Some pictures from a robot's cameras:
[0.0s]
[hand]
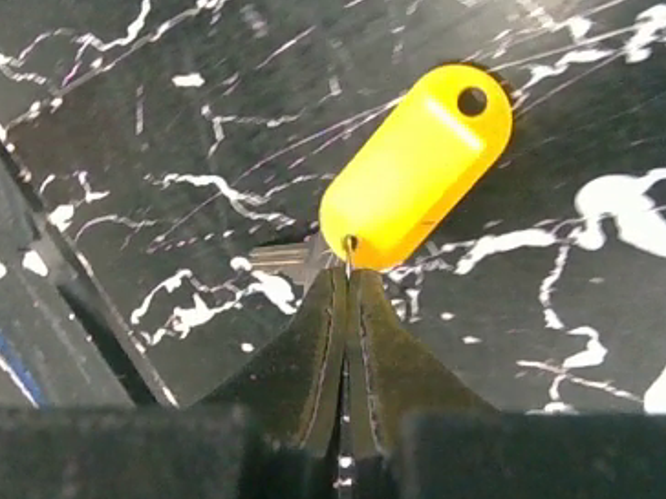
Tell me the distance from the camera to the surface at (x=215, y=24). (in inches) It's roughly 6.6 inches from the lens.
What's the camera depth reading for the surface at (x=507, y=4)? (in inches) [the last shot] Looks like 5.1 inches.
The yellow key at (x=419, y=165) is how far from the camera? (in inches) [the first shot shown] Its depth is about 5.5 inches.
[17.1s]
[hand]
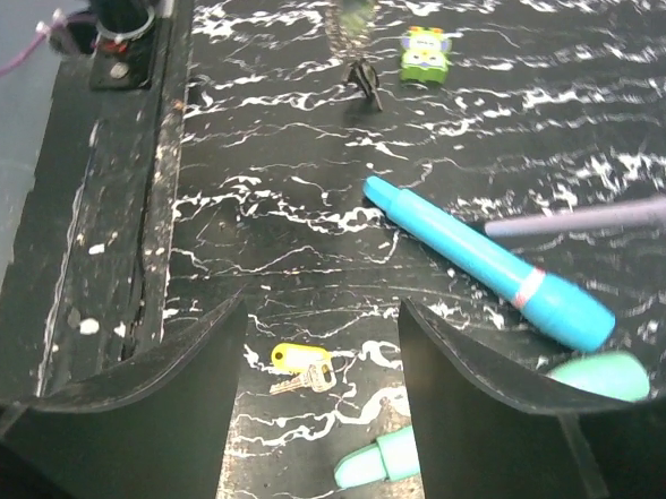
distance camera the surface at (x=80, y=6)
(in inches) 22.4 inches, roughly.
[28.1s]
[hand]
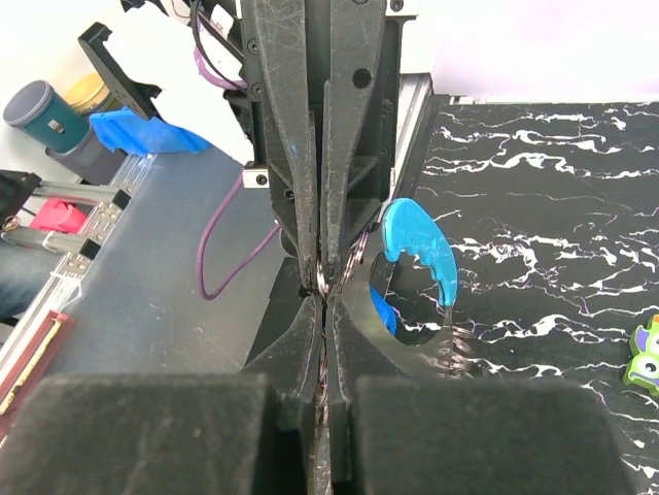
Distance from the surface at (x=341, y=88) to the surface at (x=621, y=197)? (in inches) Around 17.4 inches, point to point.
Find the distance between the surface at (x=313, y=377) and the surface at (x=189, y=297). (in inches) I get 21.9 inches.
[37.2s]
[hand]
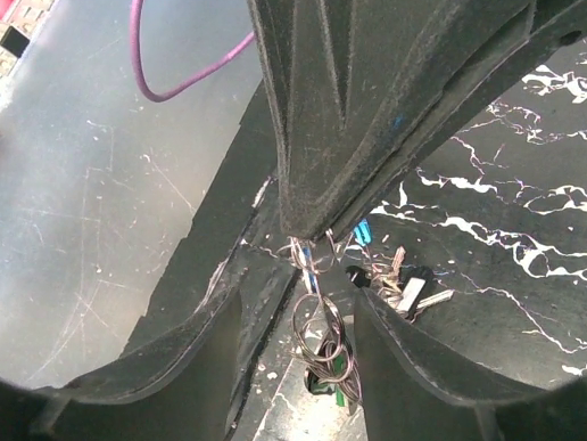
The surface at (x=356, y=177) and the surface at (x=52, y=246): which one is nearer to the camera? I'd say the surface at (x=356, y=177).
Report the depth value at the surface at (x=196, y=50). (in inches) 19.9 inches from the camera.
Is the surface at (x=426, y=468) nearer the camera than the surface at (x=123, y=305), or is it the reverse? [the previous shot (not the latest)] The surface at (x=426, y=468), it seems.
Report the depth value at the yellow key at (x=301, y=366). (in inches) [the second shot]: Around 14.2 inches.
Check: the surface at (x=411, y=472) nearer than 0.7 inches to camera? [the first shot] No.
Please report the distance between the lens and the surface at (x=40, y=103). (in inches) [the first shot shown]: 8.5 inches.
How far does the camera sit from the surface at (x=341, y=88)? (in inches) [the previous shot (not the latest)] The surface at (x=341, y=88) sits about 6.1 inches away.
